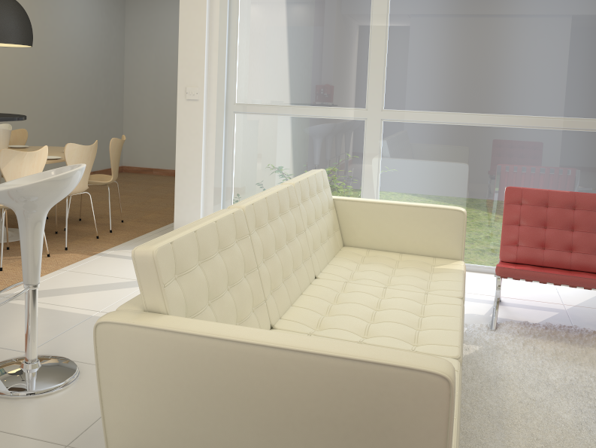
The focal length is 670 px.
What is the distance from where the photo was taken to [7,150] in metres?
4.74

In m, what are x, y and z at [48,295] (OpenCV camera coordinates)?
(-1.64, 0.47, 4.36)

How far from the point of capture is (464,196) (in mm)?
5455

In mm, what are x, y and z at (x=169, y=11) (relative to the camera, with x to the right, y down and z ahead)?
(-1993, -3284, 9998)

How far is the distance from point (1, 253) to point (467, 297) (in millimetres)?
3394

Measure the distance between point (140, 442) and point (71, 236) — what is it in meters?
4.50

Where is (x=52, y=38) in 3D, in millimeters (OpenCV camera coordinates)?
(-3247, -2433, 8460)

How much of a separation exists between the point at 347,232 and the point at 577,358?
1437 millimetres

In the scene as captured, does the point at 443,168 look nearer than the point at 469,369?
No

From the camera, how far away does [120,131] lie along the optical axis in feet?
34.4

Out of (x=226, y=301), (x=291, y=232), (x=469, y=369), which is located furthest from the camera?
(x=469, y=369)

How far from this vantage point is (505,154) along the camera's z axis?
17.4ft

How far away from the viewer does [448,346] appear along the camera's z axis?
2647 mm

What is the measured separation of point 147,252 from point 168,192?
279 inches

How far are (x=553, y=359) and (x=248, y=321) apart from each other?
204 cm

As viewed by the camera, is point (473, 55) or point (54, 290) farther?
point (473, 55)

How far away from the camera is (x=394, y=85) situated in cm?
543

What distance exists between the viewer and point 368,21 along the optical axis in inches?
212

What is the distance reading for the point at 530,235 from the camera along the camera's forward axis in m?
4.47

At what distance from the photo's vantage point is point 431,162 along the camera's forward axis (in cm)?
547

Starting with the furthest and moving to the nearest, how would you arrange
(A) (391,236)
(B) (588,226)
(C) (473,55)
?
1. (C) (473,55)
2. (B) (588,226)
3. (A) (391,236)

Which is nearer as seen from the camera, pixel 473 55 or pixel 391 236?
pixel 391 236

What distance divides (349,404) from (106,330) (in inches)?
27.1
